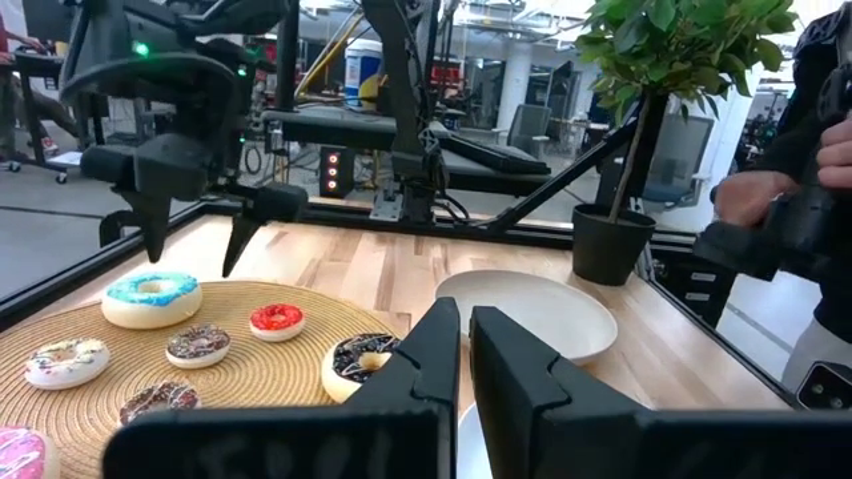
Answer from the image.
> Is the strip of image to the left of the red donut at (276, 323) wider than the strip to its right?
no
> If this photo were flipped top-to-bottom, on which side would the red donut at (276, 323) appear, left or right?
left
